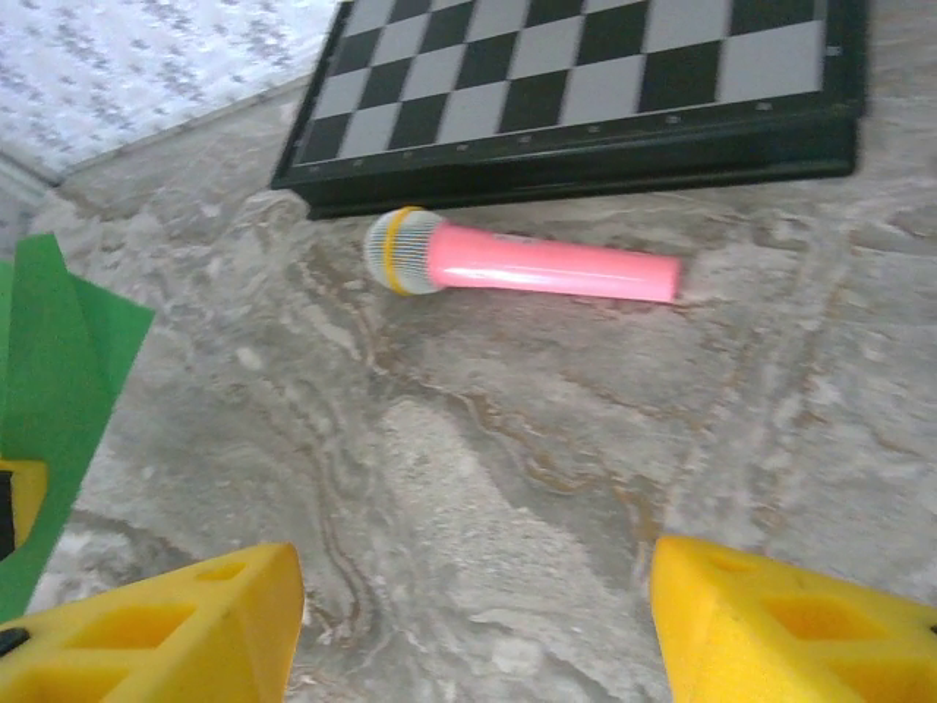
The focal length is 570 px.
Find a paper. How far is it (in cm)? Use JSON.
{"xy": [59, 381], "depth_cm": 27.1}
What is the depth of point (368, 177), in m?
0.370
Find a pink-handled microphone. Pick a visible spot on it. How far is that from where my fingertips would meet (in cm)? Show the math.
Where the fingertips would meet: pixel (476, 568), depth ≈ 9.3 cm
Pink-handled microphone: pixel (527, 264), depth ≈ 29.8 cm
Ahead = object depth - fingertip depth = 29.8 - 9.3 = 20.5 cm
Right of the fingertips ≈ 2.9 cm
Down from the fingertips ≈ -8.1 cm
Total distance = √(ahead² + right² + down²) = √(20.5² + 2.9² + (-8.1)²) = 22.2 cm
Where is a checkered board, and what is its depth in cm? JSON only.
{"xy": [586, 88], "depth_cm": 30.9}
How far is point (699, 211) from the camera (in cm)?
29.8
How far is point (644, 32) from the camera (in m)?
0.304
